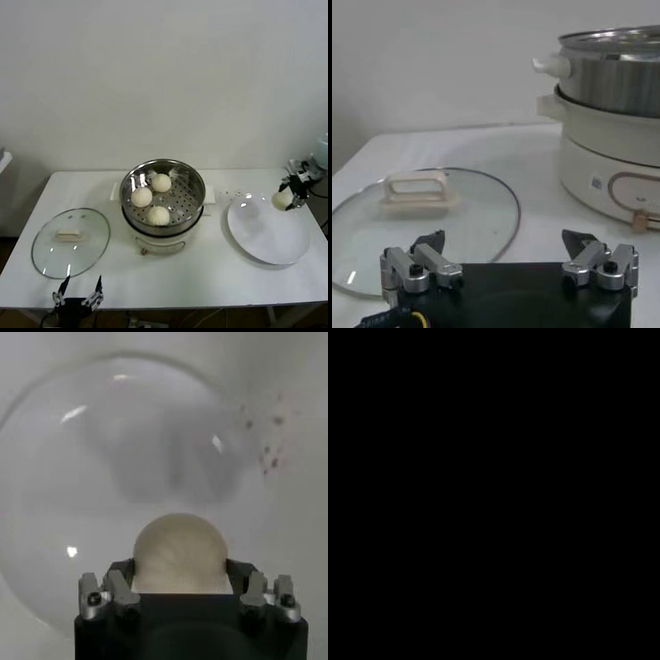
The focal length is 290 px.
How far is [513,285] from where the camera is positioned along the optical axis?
0.151 m

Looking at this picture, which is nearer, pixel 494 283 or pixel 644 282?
pixel 494 283

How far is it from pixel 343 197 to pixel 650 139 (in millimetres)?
463

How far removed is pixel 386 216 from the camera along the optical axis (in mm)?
423

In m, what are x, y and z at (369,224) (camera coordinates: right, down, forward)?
(-0.181, 0.085, 0.410)

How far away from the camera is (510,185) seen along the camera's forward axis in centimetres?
48.7

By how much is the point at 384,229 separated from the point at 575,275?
0.317 meters

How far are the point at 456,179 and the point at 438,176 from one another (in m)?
0.113

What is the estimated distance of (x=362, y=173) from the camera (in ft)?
1.841

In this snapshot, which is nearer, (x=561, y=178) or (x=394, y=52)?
(x=561, y=178)

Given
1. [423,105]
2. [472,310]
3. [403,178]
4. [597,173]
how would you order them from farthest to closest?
1. [423,105]
2. [403,178]
3. [597,173]
4. [472,310]

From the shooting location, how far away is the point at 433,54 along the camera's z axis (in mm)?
679

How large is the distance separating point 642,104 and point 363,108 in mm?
659

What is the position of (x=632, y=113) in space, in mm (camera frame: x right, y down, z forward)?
(143, -53, 310)

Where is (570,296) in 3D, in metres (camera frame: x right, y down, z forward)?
(0.036, 0.064, 0.142)

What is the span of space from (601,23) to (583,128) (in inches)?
15.76

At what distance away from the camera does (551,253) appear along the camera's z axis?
34.5 cm

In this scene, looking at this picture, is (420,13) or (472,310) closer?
(472,310)

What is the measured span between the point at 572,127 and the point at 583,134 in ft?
0.072

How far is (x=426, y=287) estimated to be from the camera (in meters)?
0.152

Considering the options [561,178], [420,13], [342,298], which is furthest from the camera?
[420,13]

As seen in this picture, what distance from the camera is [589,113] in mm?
348

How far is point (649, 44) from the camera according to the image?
27.8 centimetres
